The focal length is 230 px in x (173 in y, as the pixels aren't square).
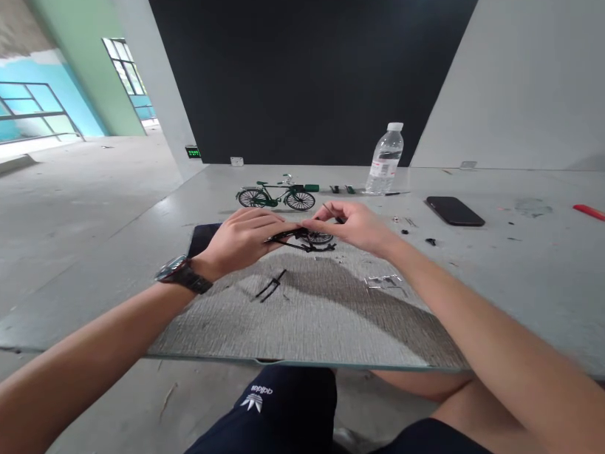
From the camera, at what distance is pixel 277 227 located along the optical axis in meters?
0.296

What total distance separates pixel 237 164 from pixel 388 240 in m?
0.778

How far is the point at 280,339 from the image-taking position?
0.878 feet

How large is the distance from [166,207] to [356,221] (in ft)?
1.606

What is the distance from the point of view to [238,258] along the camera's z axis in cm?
28.3

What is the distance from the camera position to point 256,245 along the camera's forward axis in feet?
0.913

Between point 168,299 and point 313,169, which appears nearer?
point 168,299

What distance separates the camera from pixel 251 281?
1.138 ft

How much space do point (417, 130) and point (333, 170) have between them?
0.353m

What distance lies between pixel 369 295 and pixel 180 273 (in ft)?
0.834

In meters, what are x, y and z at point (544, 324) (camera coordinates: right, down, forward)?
(0.311, 0.167, 0.306)

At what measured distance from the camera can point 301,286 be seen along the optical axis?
13.42 inches

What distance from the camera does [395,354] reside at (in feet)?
0.847

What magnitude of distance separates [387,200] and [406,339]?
0.443 m

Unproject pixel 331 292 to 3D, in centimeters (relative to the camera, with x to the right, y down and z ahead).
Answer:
(4.1, 12.5, 33.3)

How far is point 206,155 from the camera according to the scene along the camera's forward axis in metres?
0.857

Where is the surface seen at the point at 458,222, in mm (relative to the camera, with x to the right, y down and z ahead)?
(339, -14, 512)

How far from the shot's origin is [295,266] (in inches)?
14.92

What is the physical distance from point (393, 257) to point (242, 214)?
20.3cm
